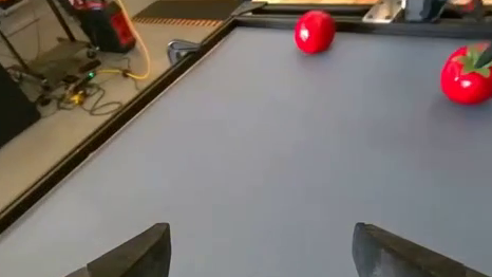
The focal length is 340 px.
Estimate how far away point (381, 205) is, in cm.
36.3
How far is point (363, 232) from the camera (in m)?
0.099
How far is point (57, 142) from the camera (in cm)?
236.6
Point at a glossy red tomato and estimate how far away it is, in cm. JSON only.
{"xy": [469, 84], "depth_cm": 39.2}
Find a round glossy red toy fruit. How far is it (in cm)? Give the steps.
Position in the image: (315, 26)
Edges: (314, 11), (314, 53)
Apparent span = 53 - 11 = 42 px
Actual span ~ 7.0 cm
Distance from the camera = focal length * actual span / apparent span = 340 * 7.0 / 42 = 56.7 cm
